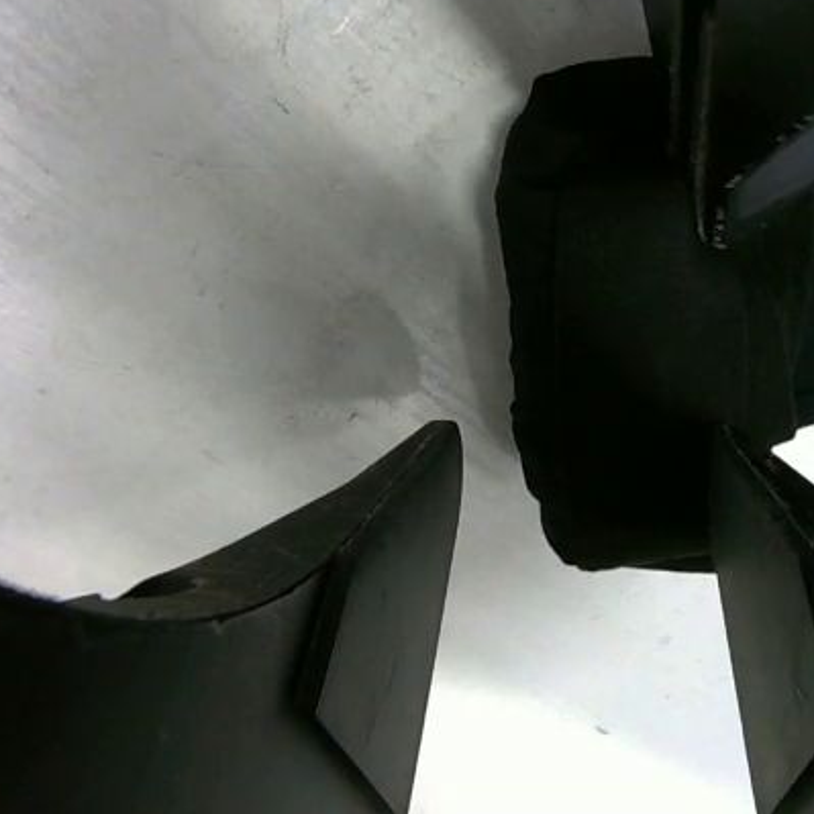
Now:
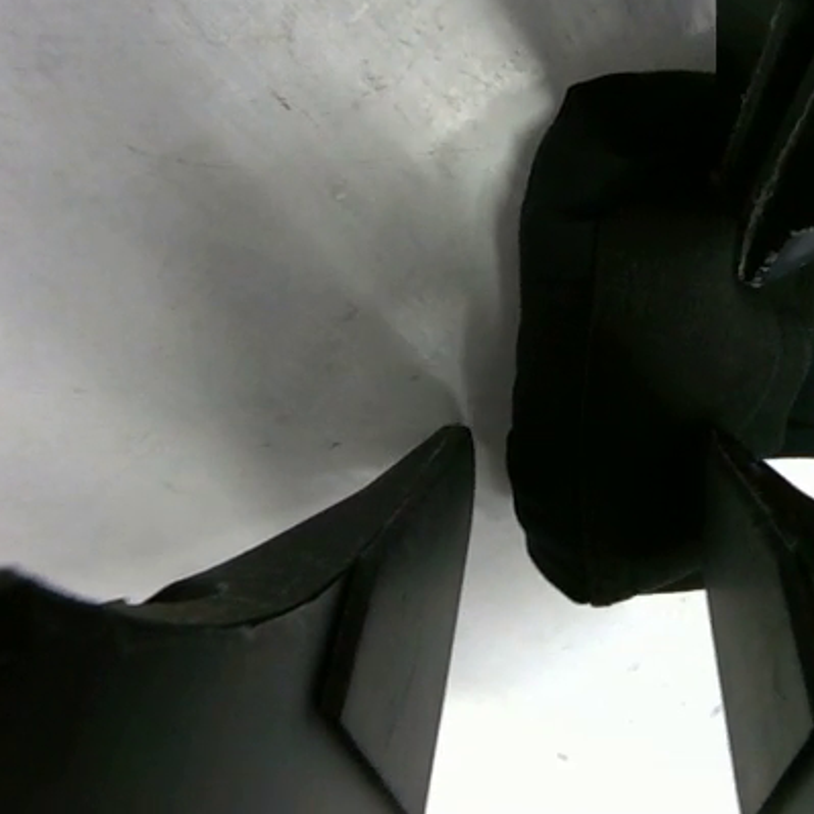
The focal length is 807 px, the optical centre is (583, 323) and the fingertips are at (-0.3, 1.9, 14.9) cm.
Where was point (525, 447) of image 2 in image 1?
[528, 416]
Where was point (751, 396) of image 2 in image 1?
[726, 348]
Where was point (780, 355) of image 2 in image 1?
[748, 311]
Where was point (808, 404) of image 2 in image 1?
[810, 368]
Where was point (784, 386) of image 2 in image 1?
[762, 346]
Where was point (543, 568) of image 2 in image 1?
[552, 539]
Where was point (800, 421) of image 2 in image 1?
[807, 387]
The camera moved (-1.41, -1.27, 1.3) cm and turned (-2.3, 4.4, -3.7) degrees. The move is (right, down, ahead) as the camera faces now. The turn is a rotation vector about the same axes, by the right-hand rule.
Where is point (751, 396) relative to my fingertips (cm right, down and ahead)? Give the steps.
Match in image 1: (726, 348)
Lens distortion: small
Without the rotation = (726, 348) rotated by (2.3, -4.4, 3.7) degrees = (662, 323)
Disparity in x = 662 - 751 = -89 px
Pixels from centre = 662 - 583 = 79 px
Depth = (focal length · move right - pixels from centre · move ahead) / disparity = (807 · (-1.41) - 79 · 1.3) / (-89) = (-1137.87 - 102.7) / (-89) = -1240.57 / (-89) = 13.9 cm
Right of the camera = (x - centre x) · depth / focal length = (751 - 583) · 13.9 / 807 = 2.9 cm
Down from the camera = (y - centre y) · depth / focal length = (396 - 323) · 13.9 / 807 = 1.3 cm
From the fingertips = (right, down, depth) - fingertips = (2.9, 1.3, 13.9) - (-0.3, 1.9, 14.9) = (3.2, -0.6, -1.0) cm
Between the fingers? maybe
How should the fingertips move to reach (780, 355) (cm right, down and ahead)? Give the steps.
Match in image 1: (748, 311)
Lens distortion: small
Without the rotation = (748, 311) rotated by (2.3, -4.4, 3.7) degrees = (686, 287)
Disparity in x = 686 - 780 = -94 px
Pixels from centre = 686 - 583 = 103 px
Depth = (focal length · move right - pixels from centre · move ahead) / disparity = (807 · (-1.41) - 103 · 1.3) / (-94) = (-1137.87 - 133.9) / (-94) = -1271.77 / (-94) = 13.5 cm
Right of the camera = (x - centre x) · depth / focal length = (780 - 583) · 13.5 / 807 = 3.3 cm
Down from the camera = (y - centre y) · depth / focal length = (355 - 323) · 13.5 / 807 = 0.5 cm
From the fingertips = (right, down, depth) - fingertips = (3.3, 0.5, 13.5) - (-0.3, 1.9, 14.9) = (3.6, -1.4, -1.4) cm
Between the fingers? no
